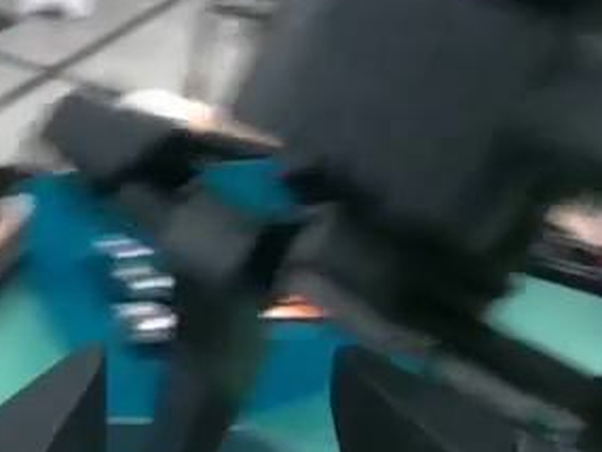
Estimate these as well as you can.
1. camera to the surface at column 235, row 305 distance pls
6.4 inches
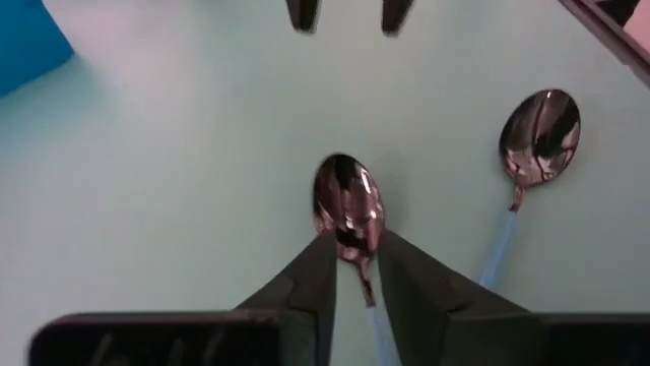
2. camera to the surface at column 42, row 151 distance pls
9.4 inches
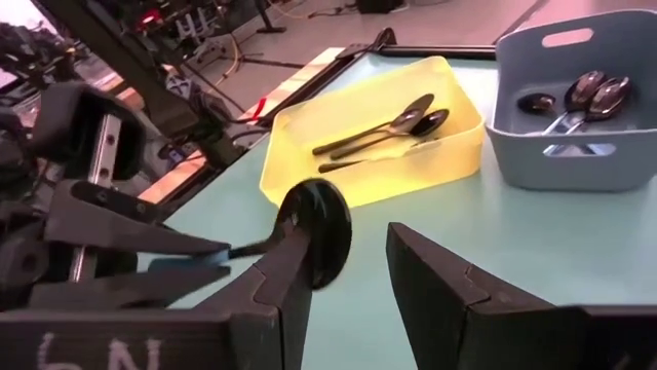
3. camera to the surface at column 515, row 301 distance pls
2.4 inches
